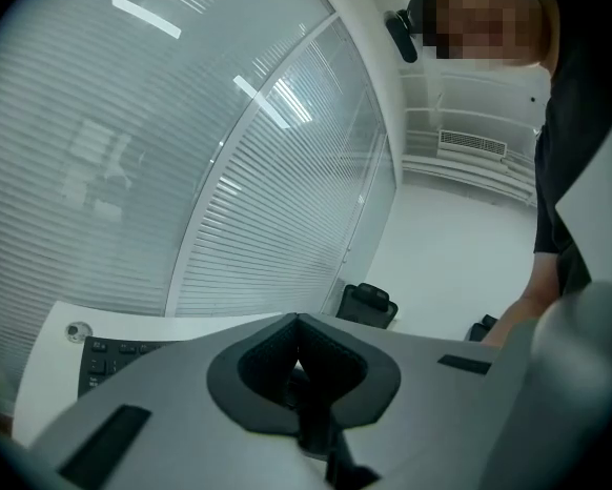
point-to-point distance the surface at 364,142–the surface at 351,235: 67.5 centimetres.
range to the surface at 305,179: 63.8 centimetres.
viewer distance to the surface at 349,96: 68.1 centimetres.
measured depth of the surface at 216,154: 33.9 centimetres.
